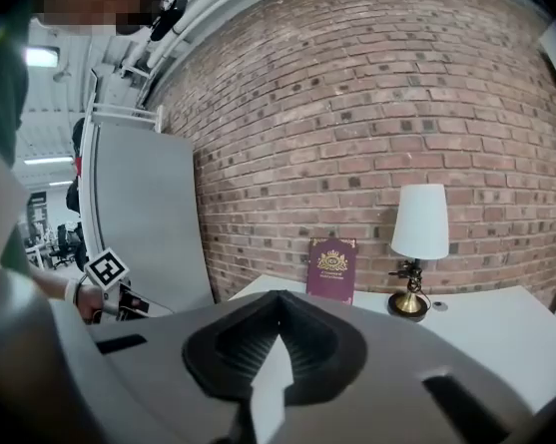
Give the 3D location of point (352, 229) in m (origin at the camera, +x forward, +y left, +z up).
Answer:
(0.502, -0.265, -0.030)

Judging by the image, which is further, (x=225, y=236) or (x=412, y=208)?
(x=225, y=236)

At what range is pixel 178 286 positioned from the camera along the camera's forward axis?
2.244 ft

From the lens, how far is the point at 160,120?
917 mm

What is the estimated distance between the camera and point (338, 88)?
1.375 ft

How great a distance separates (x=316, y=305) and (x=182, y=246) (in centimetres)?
84.2

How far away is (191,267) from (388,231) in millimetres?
949

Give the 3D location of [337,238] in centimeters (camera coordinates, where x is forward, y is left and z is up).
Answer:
(49.3, -20.4, -5.9)

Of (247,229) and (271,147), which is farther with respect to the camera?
(247,229)

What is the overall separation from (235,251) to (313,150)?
638 mm

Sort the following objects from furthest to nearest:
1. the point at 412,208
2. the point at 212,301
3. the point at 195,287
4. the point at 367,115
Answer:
the point at 212,301 > the point at 195,287 > the point at 367,115 > the point at 412,208

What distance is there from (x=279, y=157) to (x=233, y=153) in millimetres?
272

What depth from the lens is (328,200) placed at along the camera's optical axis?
1.726ft

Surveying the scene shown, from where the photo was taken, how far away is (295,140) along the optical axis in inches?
21.25

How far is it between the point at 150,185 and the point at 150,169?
0.076 metres

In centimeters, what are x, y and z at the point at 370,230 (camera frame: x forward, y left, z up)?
(47.3, -32.0, -3.3)

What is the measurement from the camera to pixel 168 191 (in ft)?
2.119

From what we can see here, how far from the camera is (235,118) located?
25.81 inches

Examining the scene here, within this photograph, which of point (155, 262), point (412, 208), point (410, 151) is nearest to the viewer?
point (412, 208)

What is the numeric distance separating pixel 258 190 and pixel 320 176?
285 mm

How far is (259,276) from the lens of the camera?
27.93 inches

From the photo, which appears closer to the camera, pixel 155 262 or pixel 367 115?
pixel 367 115

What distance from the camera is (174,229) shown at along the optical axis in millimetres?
681
